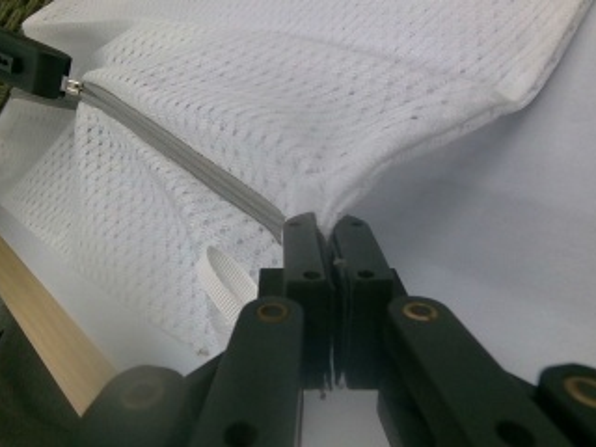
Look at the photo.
[request] Distance of the spot at pixel 397,300 from the lens, in centimeters?
[reply] 7.3cm
[request] Please tell me the depth of the spot at pixel 177,257 as seen from the camera. [centimeters]
[reply] 19.1cm
[request] Need depth of the spot at pixel 460,146 from the camera. [centimeters]
[reply] 14.6cm
